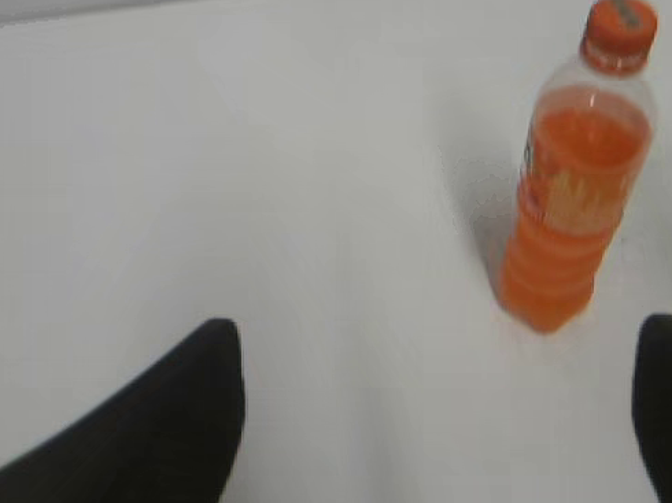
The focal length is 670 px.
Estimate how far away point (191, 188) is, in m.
0.528
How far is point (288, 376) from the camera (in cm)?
43.2
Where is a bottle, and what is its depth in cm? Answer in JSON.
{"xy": [593, 122], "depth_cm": 32.2}
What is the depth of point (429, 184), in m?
0.534
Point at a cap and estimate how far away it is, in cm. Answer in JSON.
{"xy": [623, 22], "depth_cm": 29.2}
